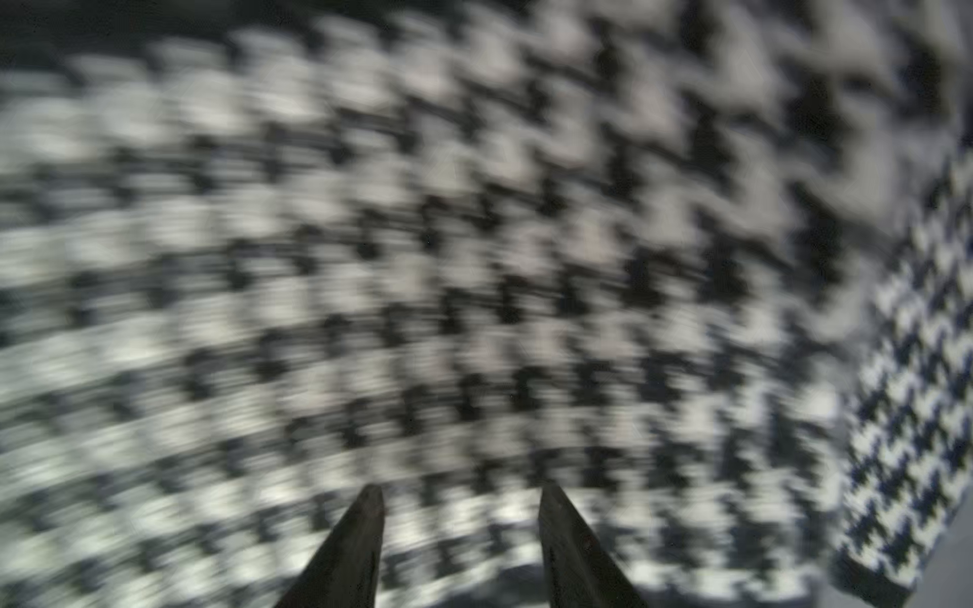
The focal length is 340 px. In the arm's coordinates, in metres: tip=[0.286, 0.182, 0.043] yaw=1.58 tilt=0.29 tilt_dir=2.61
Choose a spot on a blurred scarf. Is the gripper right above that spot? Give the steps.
Blurred scarf: pixel (474, 262)
Spot straight below the gripper: (464, 433)
Gap right in the picture ≈ 0.004 m
Gap up in the picture ≈ 0.058 m
Picture right, in the arm's axes = (cos(yaw), sin(yaw)) = (cos(1.58), sin(1.58)) = (-0.009, 1.000)
Picture up, in the arm's axes = (-sin(yaw), cos(yaw)) = (-1.000, -0.009)
Move = gap right × picture right + gap up × picture up = 0.004 × (-0.009, 1.000) + 0.058 × (-1.000, -0.009) = (-0.058, 0.003) m
New position = tip + move = (0.286, 0.182) + (-0.058, 0.003) = (0.228, 0.185) m
Distance to move = √((-0.058)² + 0.003²) = 0.058 m
Lined up (within 0.02 m)? 0.058 ≥ 0.02, so no
